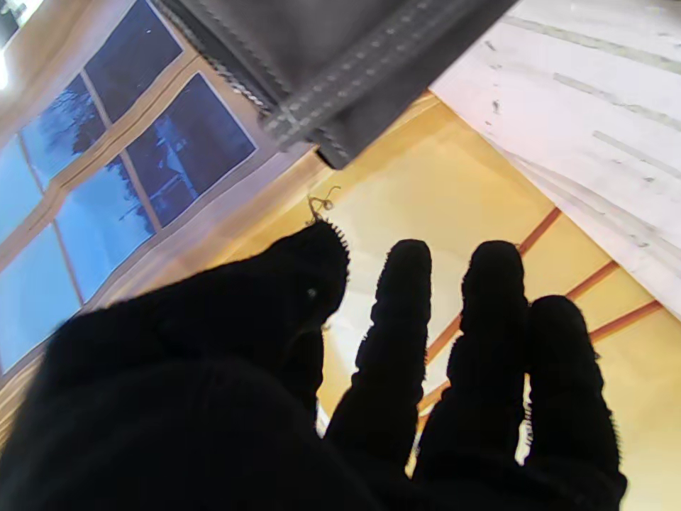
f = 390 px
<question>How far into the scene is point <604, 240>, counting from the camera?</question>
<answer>Approx. 451 mm</answer>
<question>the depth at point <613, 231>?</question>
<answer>Approx. 410 mm</answer>
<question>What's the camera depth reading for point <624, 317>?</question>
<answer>Approx. 449 mm</answer>
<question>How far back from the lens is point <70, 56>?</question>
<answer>Approx. 891 mm</answer>
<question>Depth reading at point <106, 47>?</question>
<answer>Approx. 851 mm</answer>
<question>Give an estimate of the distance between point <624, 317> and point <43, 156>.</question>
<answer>Approx. 1056 mm</answer>
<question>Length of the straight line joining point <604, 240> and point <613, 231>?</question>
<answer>Approx. 45 mm</answer>
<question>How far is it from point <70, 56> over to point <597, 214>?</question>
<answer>Approx. 1100 mm</answer>
